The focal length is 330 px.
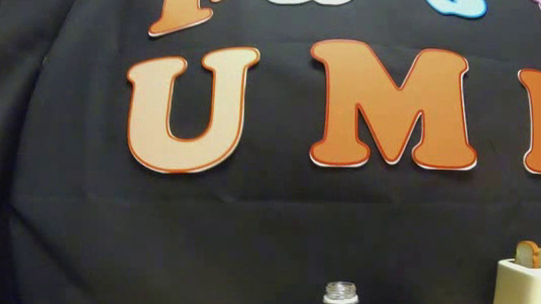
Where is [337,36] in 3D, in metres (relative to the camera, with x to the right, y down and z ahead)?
(0.135, -0.279, 0.631)

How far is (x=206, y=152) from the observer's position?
57.0 centimetres

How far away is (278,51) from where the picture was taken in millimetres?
630

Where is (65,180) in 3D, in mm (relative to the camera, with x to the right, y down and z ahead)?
(-436, 49, 584)

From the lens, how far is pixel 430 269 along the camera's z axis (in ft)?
1.702

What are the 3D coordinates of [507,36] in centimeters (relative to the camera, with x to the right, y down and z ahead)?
(57.1, -35.9, 60.0)

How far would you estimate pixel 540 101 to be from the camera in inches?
21.37

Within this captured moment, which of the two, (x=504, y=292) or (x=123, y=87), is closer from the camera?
(x=504, y=292)

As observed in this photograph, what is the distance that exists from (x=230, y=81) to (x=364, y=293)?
522 mm

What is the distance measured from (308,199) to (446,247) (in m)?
0.291

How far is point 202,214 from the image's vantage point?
55.1 cm

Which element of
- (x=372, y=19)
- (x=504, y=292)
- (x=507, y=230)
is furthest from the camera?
(x=372, y=19)

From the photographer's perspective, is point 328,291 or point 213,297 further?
point 213,297

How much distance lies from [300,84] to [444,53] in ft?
1.061

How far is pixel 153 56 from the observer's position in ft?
2.221

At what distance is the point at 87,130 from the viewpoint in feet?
2.038

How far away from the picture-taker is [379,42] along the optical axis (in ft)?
2.018

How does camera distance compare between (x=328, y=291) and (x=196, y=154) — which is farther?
(x=196, y=154)

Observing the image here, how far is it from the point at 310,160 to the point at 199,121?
0.726 feet

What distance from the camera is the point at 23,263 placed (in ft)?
1.665

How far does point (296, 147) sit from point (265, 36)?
0.964 ft

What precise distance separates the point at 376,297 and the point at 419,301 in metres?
0.094

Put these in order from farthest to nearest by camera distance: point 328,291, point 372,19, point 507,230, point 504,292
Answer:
point 372,19
point 507,230
point 504,292
point 328,291
